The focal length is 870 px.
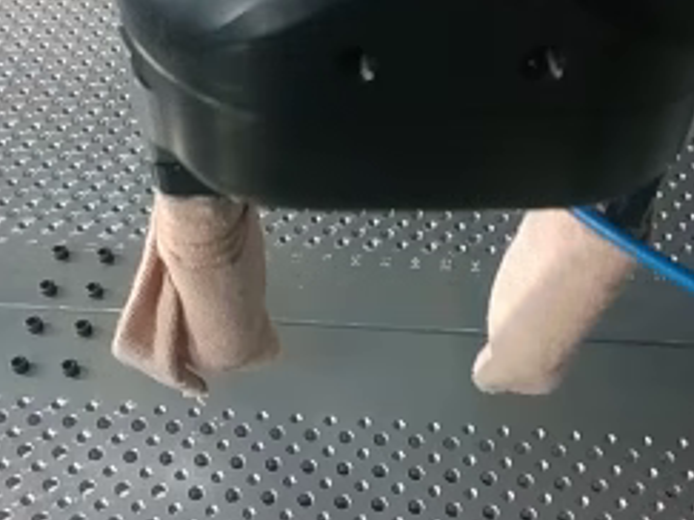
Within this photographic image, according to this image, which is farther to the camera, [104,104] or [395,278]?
[104,104]

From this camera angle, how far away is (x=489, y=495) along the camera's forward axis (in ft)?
1.542

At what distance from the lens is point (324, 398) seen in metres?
0.508

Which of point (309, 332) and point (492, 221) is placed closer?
point (309, 332)

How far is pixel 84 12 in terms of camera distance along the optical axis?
75.8 cm

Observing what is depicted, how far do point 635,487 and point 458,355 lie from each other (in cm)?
12.4

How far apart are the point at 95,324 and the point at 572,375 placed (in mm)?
295

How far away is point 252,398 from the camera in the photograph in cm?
50.7

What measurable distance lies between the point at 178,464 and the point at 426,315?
179mm

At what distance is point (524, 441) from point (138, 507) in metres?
0.218

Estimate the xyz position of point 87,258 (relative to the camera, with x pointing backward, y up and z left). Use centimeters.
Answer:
(-57.5, 0.1, 17.3)

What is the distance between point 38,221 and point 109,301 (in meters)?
0.093

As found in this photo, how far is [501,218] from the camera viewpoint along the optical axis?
0.607 metres

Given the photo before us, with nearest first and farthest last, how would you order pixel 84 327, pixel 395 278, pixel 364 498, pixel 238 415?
pixel 364 498, pixel 238 415, pixel 84 327, pixel 395 278

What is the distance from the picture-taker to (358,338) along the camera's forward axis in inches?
21.13

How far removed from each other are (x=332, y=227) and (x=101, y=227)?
159mm

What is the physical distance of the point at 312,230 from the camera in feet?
1.956

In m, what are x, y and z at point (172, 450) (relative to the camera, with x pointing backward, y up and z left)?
(-0.484, -0.107, 0.098)

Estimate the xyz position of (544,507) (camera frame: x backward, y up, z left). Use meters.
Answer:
(-0.466, -0.133, -0.106)

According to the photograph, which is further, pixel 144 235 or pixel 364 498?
pixel 144 235

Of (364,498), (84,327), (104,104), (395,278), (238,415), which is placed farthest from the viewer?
(104,104)

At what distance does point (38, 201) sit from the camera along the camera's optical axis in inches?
23.97

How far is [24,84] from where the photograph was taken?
692mm
